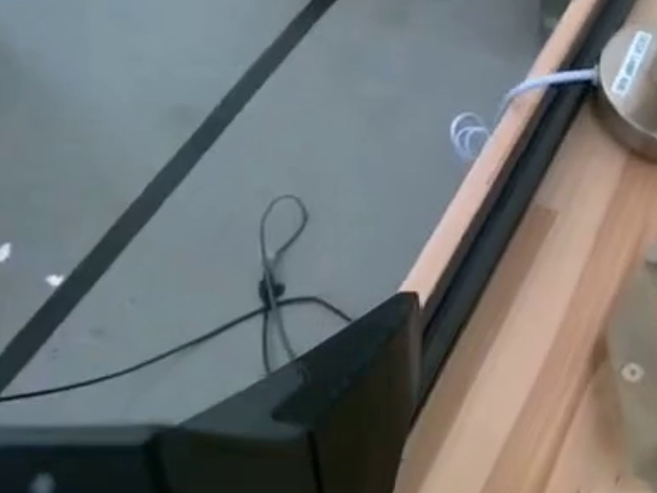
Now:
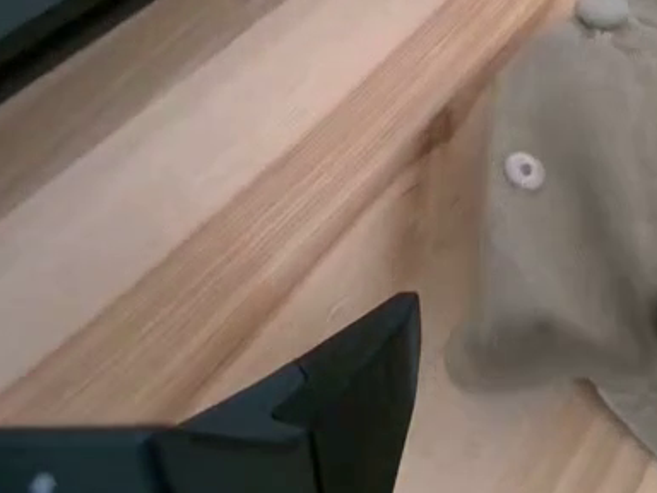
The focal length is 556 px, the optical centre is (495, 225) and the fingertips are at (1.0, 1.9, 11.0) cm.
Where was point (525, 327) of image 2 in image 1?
[652, 454]
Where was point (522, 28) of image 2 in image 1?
[619, 286]
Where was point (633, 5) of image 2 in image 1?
out of view
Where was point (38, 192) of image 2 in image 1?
[440, 452]
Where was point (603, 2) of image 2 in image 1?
out of view
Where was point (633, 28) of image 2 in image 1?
out of view
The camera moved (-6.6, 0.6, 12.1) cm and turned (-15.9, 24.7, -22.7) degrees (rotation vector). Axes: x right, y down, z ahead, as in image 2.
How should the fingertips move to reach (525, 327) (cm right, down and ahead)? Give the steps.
Same point in image 1: (652, 454)
Lens distortion: small
Corrected for the turn = (652, 454) rotated by (15.9, -24.7, 22.7) degrees = (346, 283)
Parallax in x = 346 - 525 = -179 px
Pixels from centre = 346 - 495 = -149 px
Depth = (focal length · move right - pixels from centre · move ahead) / parallax = (556 · (-6.6) - (-149) · 12.1) / (-179) = (-3669.6 - (-1802.9)) / (-179) = -1866.7 / (-179) = 10.4 cm
Right of the camera = (x - centre x) · depth / focal length = (525 - 495) · 10.4 / 556 = 0.6 cm
Down from the camera = (y - centre y) · depth / focal length = (327 - 225) · 10.4 / 556 = 1.9 cm
Offset = (right, down, depth) - fingertips = (0.6, 1.9, 10.4) - (1.0, 1.9, 11.0) = (-0.4, 0.0, -0.6) cm
Is that point where the fingertips would close? yes
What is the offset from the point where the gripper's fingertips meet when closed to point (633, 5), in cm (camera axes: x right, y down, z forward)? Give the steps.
Same point in image 1: out of view, so can't triangulate
Estimated depth ≈ 17.3 cm
Right of the camera = (x - centre x) · depth / focal length = (633 - 495) · 17.3 / 556 = 4.3 cm
Down from the camera = (y - centre y) · depth / focal length = (5 - 225) · 17.3 / 556 = -6.8 cm
Offset = (right, down, depth) - fingertips = (4.3, -6.8, 17.3) - (1.0, 1.9, 11.0) = (3.3, -8.7, 6.3) cm
Is that point where the fingertips would close? no
